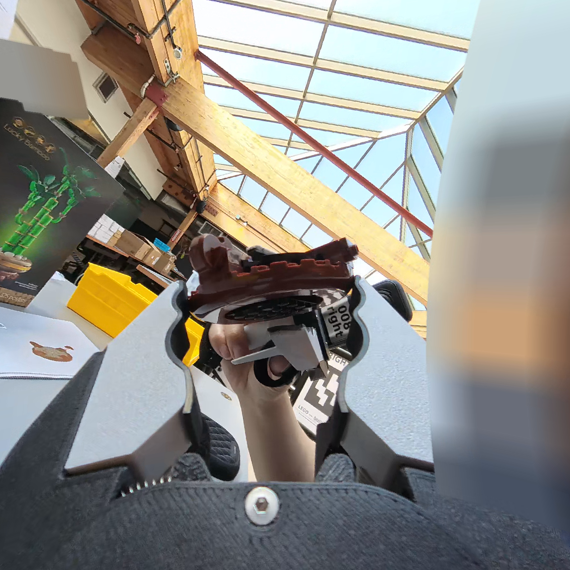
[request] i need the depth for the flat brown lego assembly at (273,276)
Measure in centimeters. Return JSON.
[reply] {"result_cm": 10.6}
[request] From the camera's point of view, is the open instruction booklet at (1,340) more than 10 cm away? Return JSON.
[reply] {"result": true}
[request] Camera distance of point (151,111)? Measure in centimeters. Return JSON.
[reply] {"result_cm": 455.7}
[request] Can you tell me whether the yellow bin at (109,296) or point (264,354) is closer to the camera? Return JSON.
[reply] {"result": "point (264,354)"}
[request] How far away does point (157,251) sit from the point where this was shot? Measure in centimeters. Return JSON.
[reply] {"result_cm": 461.7}
